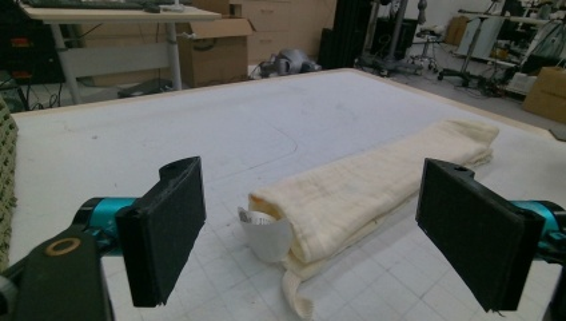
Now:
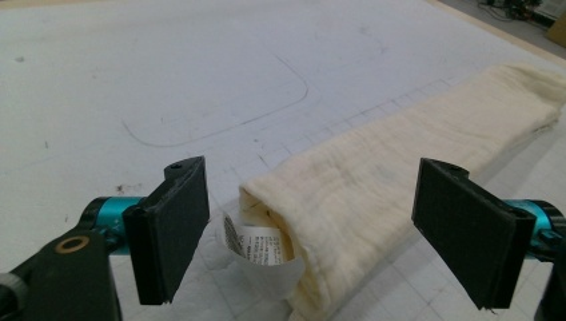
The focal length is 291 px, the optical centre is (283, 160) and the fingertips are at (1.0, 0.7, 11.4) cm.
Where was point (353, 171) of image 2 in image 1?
[327, 187]
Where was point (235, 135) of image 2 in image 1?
[244, 175]
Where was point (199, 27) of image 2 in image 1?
[217, 111]
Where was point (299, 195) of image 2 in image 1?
[287, 195]
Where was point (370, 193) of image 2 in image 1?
[339, 200]
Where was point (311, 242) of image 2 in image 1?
[295, 218]
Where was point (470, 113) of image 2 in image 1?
[416, 151]
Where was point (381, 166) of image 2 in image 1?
[347, 184]
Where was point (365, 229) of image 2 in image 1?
[335, 219]
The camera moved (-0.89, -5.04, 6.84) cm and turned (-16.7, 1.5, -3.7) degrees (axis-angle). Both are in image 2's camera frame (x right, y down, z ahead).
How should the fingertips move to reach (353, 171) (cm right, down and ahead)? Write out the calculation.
In image 1: (327, 187)
Lens distortion: small
Without the rotation = (327, 187) rotated by (16.7, -1.5, 3.7) degrees = (321, 104)
Disparity in y = 104 - 171 = -67 px
Pixels from centre = 104 - 160 = -56 px
Depth = (focal length * move down - pixels from centre * move ahead) / disparity = (291 * (-5.04) - (-56) * 6.84) / (-67) = (-1466.64 - (-383.04)) / (-67) = -1083.6 / (-67) = 16.2 cm
Right of the camera = (x - centre x) * depth / focal length = (353 - 283) * 16.2 / 291 = 3.9 cm
Down from the camera = (y - centre y) * depth / focal length = (171 - 160) * 16.2 / 291 = 0.6 cm
From the fingertips = (right, down, depth) - fingertips = (3.9, 0.6, 16.2) - (1.0, 0.7, 11.4) = (2.9, -0.1, 4.8) cm
Between the fingers? no
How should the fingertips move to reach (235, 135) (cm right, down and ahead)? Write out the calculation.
In image 1: (244, 175)
Lens distortion: small
Without the rotation = (244, 175) rotated by (16.7, -1.5, 3.7) degrees = (237, 86)
Disparity in y = 86 - 135 = -49 px
Pixels from centre = 86 - 160 = -74 px
Depth = (focal length * move down - pixels from centre * move ahead) / disparity = (291 * (-5.04) - (-74) * 6.84) / (-49) = (-1466.64 - (-506.16)) / (-49) = -960.48 / (-49) = 19.6 cm
Right of the camera = (x - centre x) * depth / focal length = (235 - 283) * 19.6 / 291 = -3.2 cm
Down from the camera = (y - centre y) * depth / focal length = (135 - 160) * 19.6 / 291 = -1.7 cm
From the fingertips = (right, down, depth) - fingertips = (-3.2, -1.7, 19.6) - (1.0, 0.7, 11.4) = (-4.2, -2.4, 8.2) cm
Between the fingers? no
